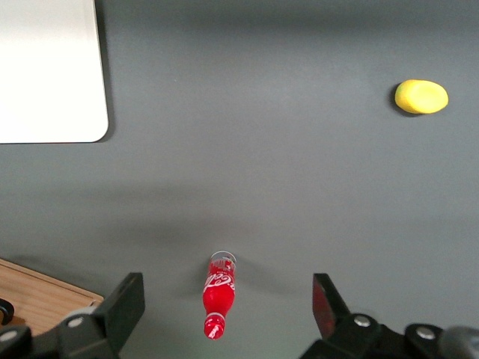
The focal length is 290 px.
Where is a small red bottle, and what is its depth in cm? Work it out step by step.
Position in the image: (218, 292)
Edge pixels: (203, 295), (233, 296)
Size in pixels = sqrt((233 - 203)**2 + (296 - 295)**2) = 30 px
Actual size ~ 4.9 cm
Depth = focal length * actual size / size in pixels = 290 * 4.9 / 30 = 47.4 cm
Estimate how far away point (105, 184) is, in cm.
54.2
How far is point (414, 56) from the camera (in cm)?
50.1
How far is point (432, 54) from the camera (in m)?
0.501
